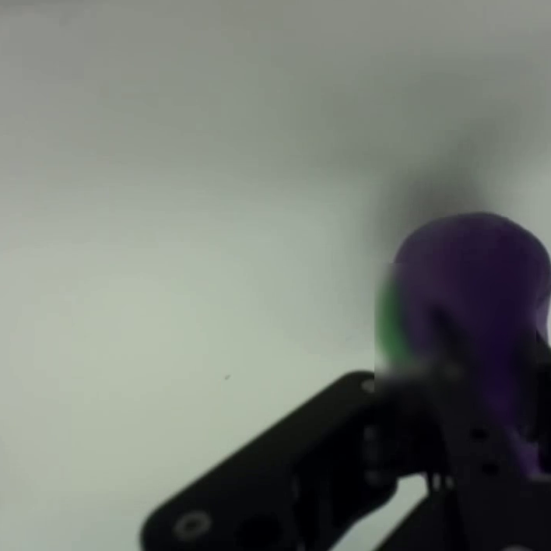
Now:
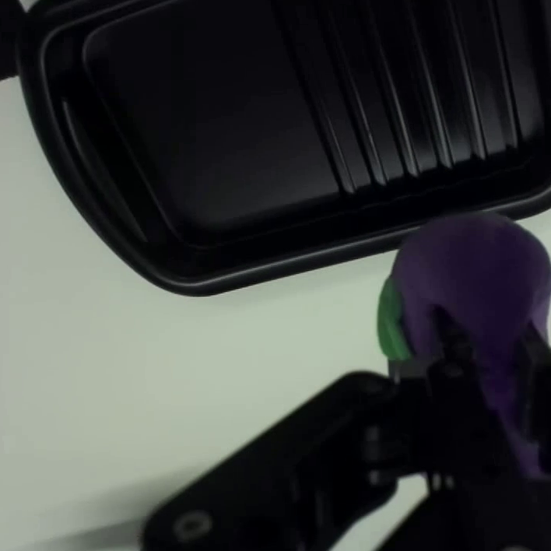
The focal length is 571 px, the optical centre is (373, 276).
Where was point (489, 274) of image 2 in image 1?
moved
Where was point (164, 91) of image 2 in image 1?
out of view
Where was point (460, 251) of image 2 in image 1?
moved
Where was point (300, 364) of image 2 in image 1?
out of view
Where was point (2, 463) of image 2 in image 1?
out of view
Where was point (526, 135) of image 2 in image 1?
out of view
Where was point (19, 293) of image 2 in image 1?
out of view
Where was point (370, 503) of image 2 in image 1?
on the gripper
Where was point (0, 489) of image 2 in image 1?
out of view
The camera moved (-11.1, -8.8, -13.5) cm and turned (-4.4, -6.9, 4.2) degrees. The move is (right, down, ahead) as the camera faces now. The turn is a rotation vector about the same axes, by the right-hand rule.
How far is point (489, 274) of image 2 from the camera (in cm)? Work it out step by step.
Match in image 1: it moved, so can't triangulate
Depth by eye ≈ 16.4 cm
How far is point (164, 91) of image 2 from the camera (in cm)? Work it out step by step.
Match in image 1: out of view, so can't triangulate
Depth by eye ≈ 28.3 cm
